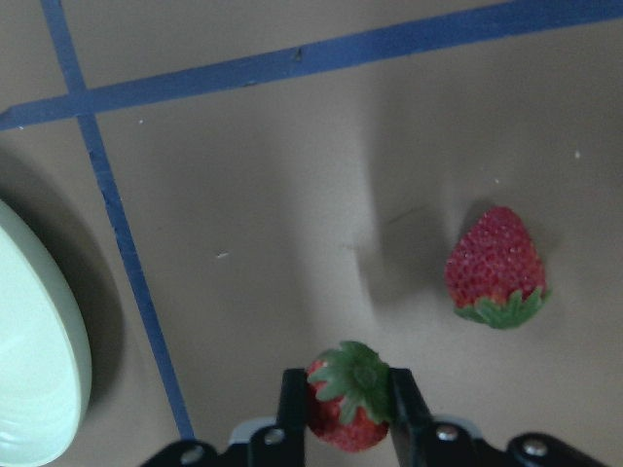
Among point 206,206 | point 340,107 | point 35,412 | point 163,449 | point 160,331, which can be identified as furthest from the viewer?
point 35,412

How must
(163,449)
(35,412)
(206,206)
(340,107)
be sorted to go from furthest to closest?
(35,412) > (206,206) > (340,107) > (163,449)

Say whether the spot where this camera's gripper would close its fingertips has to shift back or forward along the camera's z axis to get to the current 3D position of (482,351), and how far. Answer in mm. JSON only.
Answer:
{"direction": "forward", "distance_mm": 19}

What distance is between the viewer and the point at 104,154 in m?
0.20

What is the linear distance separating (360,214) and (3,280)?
192 millimetres

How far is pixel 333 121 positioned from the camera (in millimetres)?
163

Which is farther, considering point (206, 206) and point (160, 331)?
point (160, 331)

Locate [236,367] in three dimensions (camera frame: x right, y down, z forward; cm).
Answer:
(-3.7, 6.5, 22.1)

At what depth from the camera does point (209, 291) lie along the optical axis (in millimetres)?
208

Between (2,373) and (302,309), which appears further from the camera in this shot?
(2,373)

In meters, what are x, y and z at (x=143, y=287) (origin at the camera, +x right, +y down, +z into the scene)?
(-0.082, 0.025, 0.219)

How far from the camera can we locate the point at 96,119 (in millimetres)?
192

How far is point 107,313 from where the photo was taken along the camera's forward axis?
232 millimetres

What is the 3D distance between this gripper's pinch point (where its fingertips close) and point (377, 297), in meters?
0.04

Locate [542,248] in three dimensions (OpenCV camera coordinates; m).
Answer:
(0.080, 0.005, 0.158)

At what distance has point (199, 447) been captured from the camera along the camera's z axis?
0.350 ft

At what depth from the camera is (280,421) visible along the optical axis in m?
0.12

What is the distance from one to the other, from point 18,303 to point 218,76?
167 mm

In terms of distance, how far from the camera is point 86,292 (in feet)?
0.76

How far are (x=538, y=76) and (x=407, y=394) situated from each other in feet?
0.35

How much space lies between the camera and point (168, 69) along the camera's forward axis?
17.4 cm

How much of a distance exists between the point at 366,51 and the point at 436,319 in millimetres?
104

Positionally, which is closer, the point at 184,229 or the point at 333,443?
the point at 333,443

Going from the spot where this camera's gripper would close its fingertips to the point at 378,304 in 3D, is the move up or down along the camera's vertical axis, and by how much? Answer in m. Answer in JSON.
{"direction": "up", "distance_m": 0.030}

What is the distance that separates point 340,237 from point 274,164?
0.126 feet

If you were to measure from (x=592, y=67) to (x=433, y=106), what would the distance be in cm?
4.7

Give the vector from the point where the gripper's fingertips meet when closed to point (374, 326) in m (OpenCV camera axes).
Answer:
(0.014, -0.020, 0.029)
